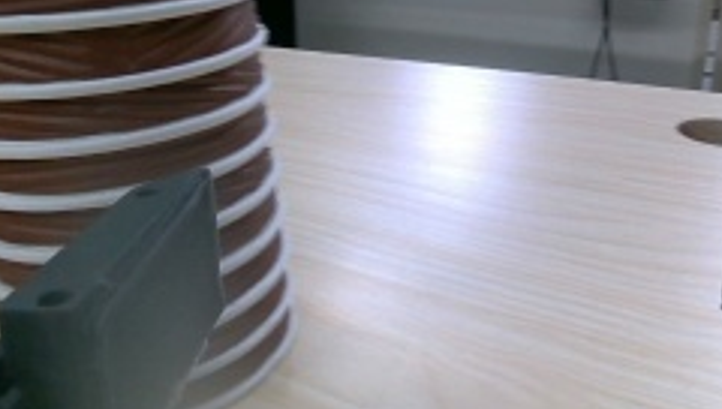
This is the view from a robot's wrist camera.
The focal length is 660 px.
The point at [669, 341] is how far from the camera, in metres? 0.205
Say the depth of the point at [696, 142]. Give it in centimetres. 35.6
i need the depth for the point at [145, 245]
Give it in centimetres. 8.1
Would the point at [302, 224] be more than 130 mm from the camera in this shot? yes
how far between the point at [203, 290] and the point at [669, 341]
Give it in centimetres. 16.5
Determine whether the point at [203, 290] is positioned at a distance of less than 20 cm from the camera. yes
